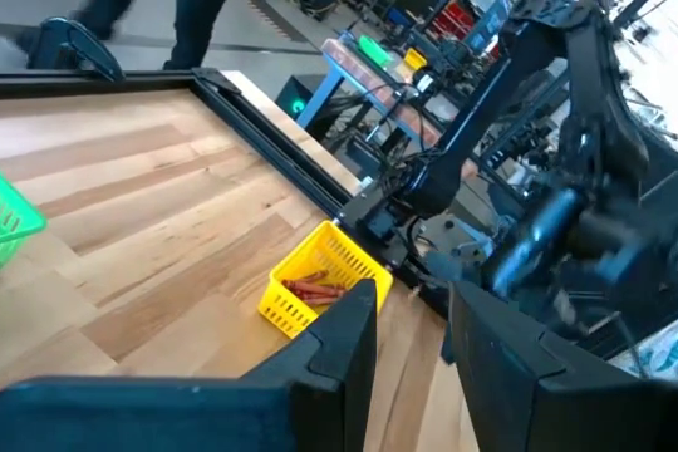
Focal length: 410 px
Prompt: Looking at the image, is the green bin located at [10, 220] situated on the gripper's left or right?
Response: Left

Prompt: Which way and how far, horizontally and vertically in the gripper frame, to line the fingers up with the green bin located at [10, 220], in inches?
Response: 10.4 inches left, 1.3 inches down

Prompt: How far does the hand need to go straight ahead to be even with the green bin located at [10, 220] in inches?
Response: 6.4 inches

